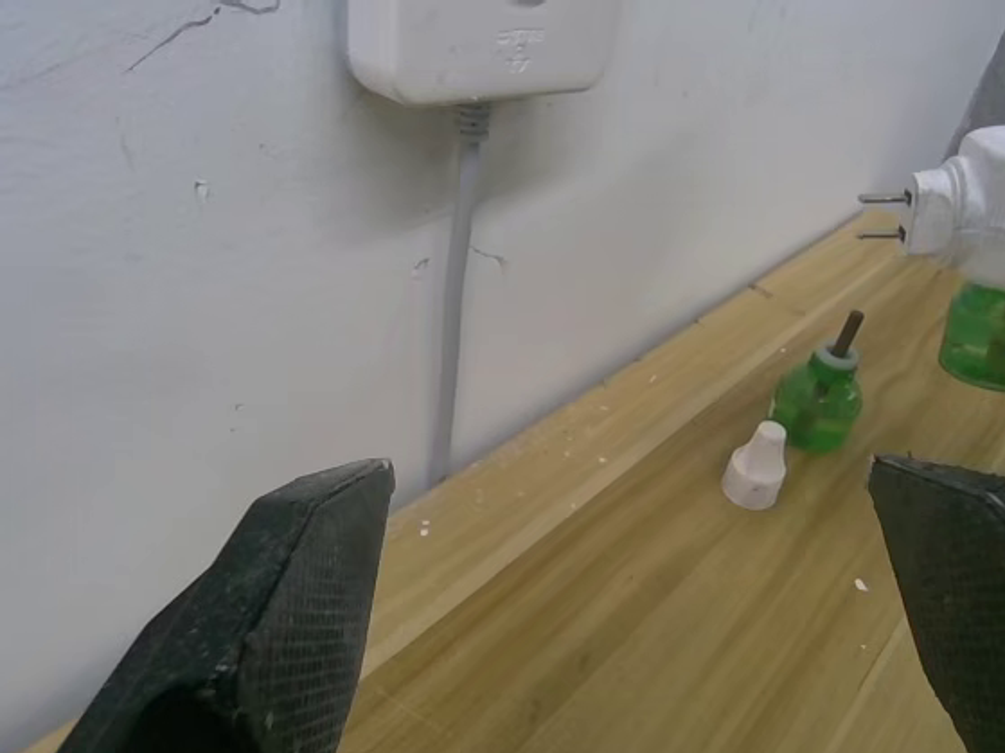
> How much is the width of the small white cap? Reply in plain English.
Somewhere near 1.0in.
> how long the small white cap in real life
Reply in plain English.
Maybe 1.7in.
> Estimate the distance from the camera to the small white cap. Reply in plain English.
13.1in or so.
